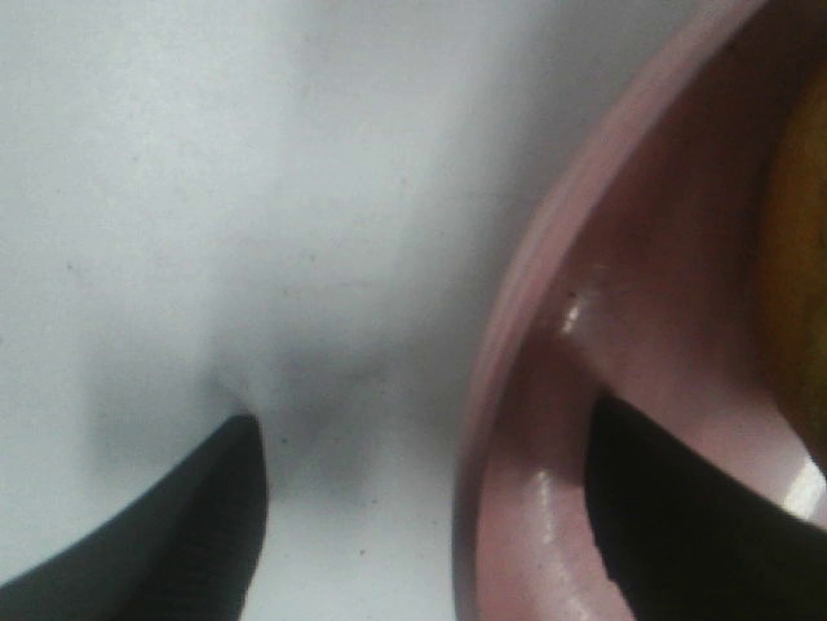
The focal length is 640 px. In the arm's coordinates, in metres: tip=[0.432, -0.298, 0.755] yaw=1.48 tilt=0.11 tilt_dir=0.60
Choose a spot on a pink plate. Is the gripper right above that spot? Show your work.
Pink plate: at (490, 364)
Where the gripper would land: (415, 455)
Offset right in the picture: about 0.011 m
Offset up in the picture: about 0.024 m
Picture right, in the arm's axes = (cos(yaw), sin(yaw)) = (cos(1.48), sin(1.48)) = (0.091, 0.996)
Picture up, in the arm's axes = (-sin(yaw), cos(yaw)) = (-0.996, 0.091)
Move = offset right * picture right + offset up * picture up = 0.011 * (0.091, 0.996) + 0.024 * (-0.996, 0.091) = (-0.023, 0.013) m
New position = tip + move = (0.432, -0.298) + (-0.023, 0.013) = (0.409, -0.285) m
Length of the move = sqrt((-0.023)^2 + 0.013^2) = 0.026 m
Lined up (within 0.02 m)? 0.026 >= 0.02, so no
